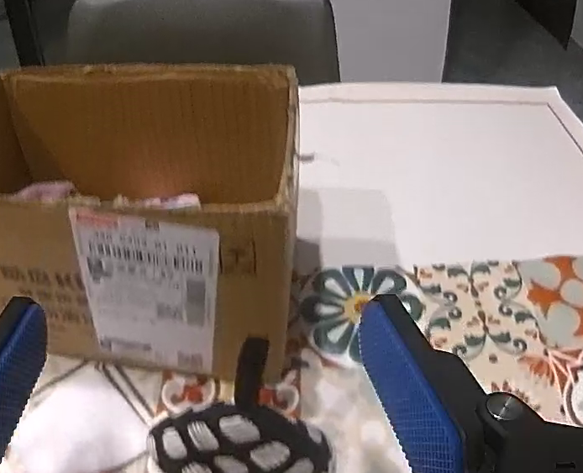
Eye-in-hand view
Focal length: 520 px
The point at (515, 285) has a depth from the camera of 386 millimetres.
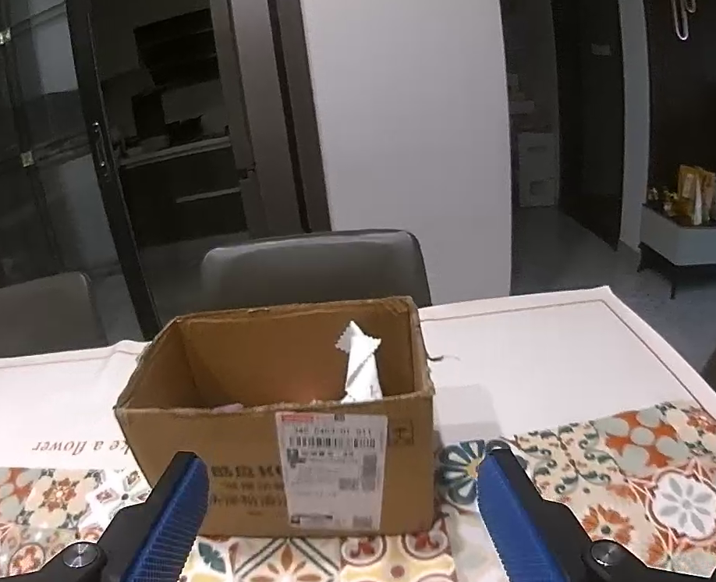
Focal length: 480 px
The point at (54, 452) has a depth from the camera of 488 millimetres.
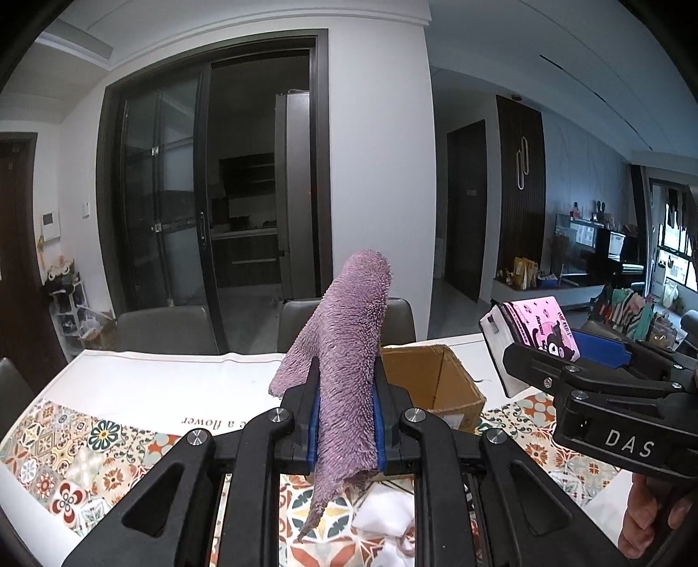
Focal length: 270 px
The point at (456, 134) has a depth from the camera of 2750 millimetres.
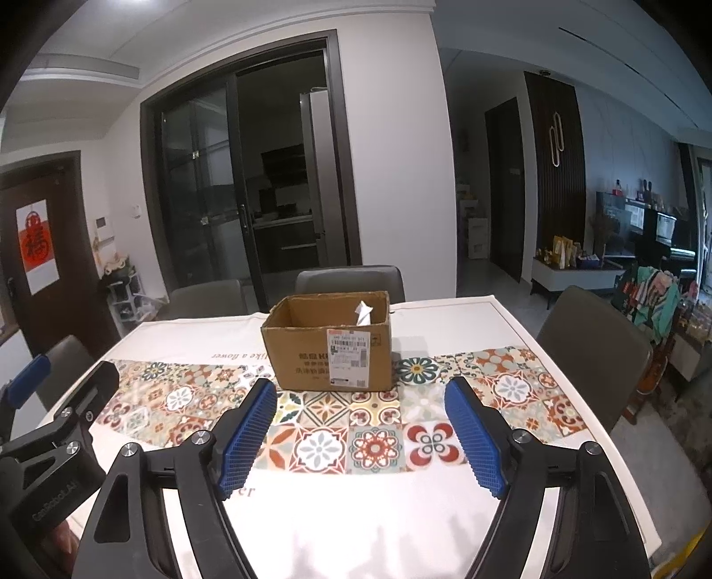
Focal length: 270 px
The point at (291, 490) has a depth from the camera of 326 millimetres.
